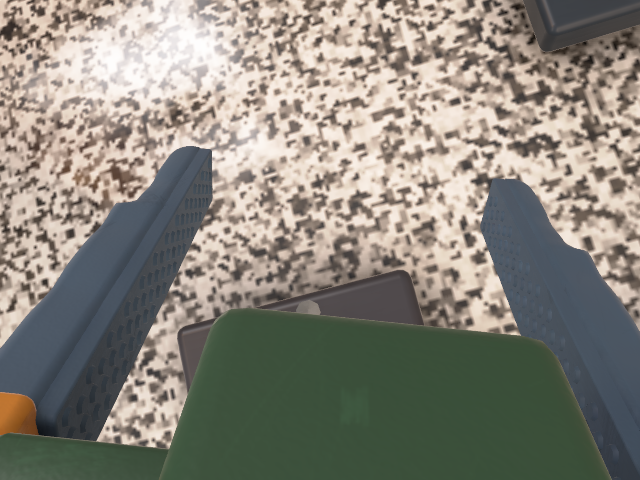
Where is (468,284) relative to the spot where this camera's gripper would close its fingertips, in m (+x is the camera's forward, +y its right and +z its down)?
(0.148, 0.074, 0.040)

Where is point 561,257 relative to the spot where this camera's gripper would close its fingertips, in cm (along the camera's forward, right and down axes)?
(-4.2, 4.5, 1.9)

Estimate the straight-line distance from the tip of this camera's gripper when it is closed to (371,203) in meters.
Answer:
0.166

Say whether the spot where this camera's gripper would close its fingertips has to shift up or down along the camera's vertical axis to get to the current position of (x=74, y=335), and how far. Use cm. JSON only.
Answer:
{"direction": "down", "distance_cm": 3.1}

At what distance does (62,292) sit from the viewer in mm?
101

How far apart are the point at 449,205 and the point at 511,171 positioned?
40mm

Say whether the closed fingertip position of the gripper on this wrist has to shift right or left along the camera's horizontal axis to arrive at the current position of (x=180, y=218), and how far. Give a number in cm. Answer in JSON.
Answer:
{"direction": "left", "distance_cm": 4.1}

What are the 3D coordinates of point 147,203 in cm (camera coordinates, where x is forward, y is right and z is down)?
(13.0, -4.0, -0.8)

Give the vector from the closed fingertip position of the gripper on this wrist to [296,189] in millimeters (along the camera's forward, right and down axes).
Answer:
(173, -23, -15)

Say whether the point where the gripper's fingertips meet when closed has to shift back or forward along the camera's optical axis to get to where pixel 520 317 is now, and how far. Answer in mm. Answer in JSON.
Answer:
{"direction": "back", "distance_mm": 38}

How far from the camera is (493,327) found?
1.016 feet

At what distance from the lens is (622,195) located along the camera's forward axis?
31.0 cm

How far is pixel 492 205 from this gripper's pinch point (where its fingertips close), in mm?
41

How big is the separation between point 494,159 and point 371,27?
11.2cm

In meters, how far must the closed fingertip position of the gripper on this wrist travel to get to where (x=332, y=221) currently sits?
0.167

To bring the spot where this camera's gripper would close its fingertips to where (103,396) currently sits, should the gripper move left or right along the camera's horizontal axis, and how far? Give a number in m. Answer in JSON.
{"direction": "left", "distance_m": 0.045}

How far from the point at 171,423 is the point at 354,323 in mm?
311

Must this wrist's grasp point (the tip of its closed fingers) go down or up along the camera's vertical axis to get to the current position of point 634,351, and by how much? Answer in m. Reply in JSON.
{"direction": "down", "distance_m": 0.035}

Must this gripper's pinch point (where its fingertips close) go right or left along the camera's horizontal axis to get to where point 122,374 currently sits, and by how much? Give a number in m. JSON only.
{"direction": "left", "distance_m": 0.045}

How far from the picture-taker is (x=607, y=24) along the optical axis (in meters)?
0.299
